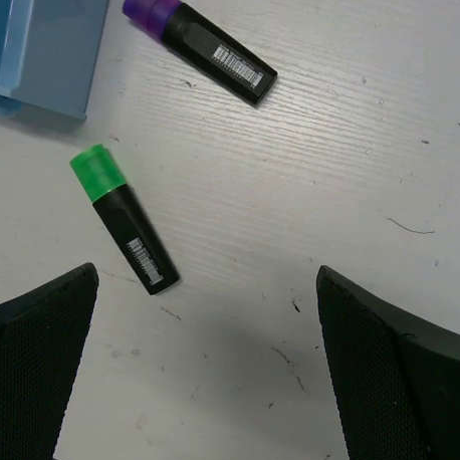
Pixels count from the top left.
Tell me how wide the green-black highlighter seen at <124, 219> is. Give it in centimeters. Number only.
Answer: 2.7
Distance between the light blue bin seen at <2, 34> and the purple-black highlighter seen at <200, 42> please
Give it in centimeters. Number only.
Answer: 14.4
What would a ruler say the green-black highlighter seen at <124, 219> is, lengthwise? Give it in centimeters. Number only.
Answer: 10.6
